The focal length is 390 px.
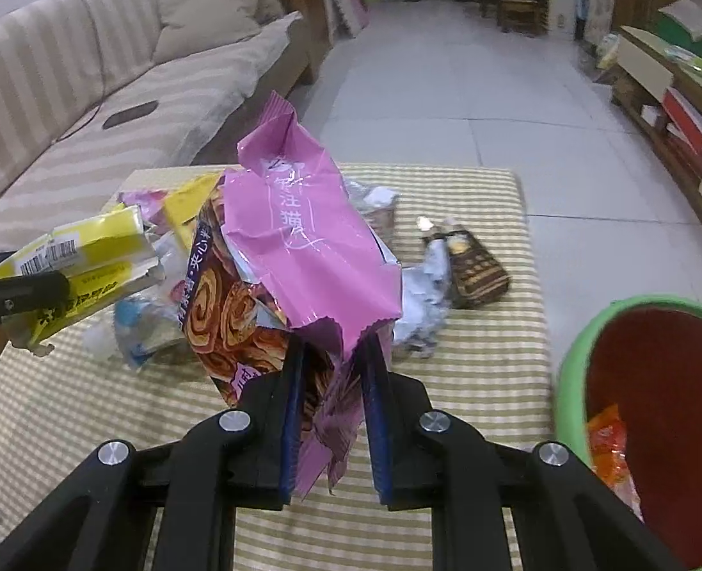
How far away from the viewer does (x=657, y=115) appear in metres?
1.124

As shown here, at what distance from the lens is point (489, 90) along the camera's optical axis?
1.645 metres

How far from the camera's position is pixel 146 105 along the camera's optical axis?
91.4 cm

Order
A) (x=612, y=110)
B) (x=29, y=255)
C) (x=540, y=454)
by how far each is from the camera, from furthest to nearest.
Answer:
(x=612, y=110)
(x=29, y=255)
(x=540, y=454)

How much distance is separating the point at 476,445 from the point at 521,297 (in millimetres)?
281

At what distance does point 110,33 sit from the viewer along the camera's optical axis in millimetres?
1043

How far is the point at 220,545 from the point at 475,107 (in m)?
1.774

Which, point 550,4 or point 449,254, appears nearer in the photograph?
point 449,254

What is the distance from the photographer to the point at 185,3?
4.078ft

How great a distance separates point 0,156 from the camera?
727mm

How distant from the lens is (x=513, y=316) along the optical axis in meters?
0.312

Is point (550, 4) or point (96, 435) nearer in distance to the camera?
point (96, 435)

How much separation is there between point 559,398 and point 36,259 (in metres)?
0.325

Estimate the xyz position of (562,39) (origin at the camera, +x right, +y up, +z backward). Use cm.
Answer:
(166.2, 182.3, -226.2)

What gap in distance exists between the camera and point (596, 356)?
0.253 m

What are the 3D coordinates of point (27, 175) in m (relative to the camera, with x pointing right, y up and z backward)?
(-0.892, 0.281, -0.785)

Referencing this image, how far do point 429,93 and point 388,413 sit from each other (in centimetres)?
184.9

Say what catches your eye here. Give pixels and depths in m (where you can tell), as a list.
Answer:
- pink pastry bag (292,255): 0.115 m
- red-lined bin (676,428)
